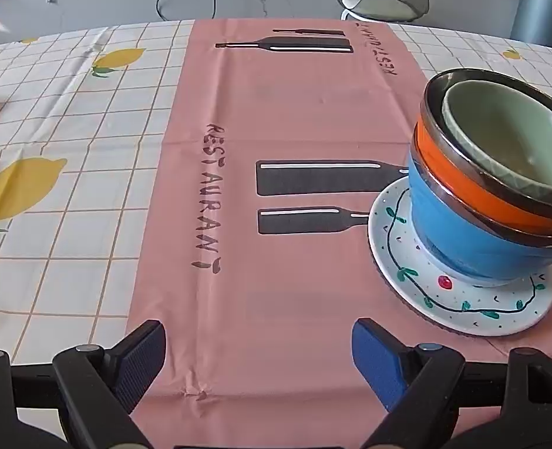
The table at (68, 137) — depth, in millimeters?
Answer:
approx. 388 mm
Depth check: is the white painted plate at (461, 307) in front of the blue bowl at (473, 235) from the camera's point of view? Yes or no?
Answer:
no
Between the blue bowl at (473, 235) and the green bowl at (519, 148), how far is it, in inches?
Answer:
approx. 3.5 in
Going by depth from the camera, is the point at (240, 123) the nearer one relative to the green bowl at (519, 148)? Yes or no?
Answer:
no
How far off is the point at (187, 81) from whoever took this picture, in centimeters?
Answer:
approx. 46.4 cm
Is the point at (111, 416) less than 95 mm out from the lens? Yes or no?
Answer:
yes
